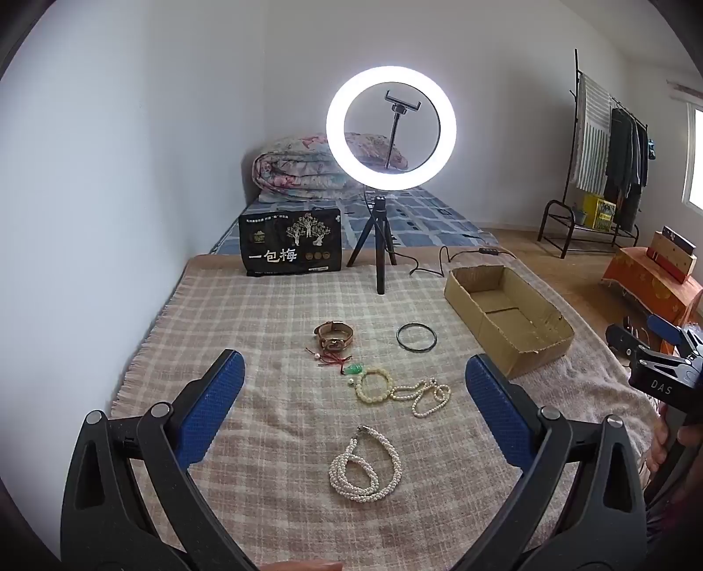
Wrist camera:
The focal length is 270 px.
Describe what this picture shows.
Gripper jaws with blue pads face a bed with a checked cover, holding jewelry, a watch, an open cardboard box, a black printed bag and a lit ring light on a tripod, with a clothes rack in the background.
I'm trying to tell which is farther from the camera, the black printed bag seen at (289, 244) or the open cardboard box seen at (505, 316).
In this photo, of the black printed bag seen at (289, 244) and the open cardboard box seen at (505, 316), the more distant one is the black printed bag.
Give me the range from the camera to the checked blanket seen at (263, 308). (in inches) No need to be exact.
Measured from the camera, the checked blanket seen at (263, 308) is 20 inches away.
how far away is the tripod seen at (380, 246) from the camera in this shot
(in inches) No need to be exact.
The camera sees the tripod seen at (380, 246) at a depth of 23 inches.
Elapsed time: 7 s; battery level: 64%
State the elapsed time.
7 s
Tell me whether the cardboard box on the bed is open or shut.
The cardboard box is open.
